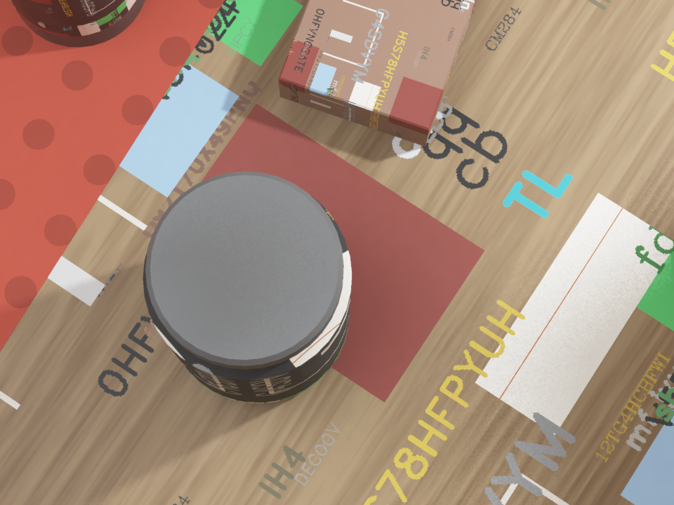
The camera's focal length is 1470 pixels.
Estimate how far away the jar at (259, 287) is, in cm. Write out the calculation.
Real span ≈ 8.0 cm
Endpoints: (143, 279), (350, 294)
Span in the image = √((350 - 143)² + (294 - 279)²) = 208 px
Depth = focal length × real span / span in the image = 1470 × 8.0 / 208 = 56.5 cm
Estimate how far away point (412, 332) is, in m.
0.67
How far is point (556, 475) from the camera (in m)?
0.66
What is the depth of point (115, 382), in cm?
66.4
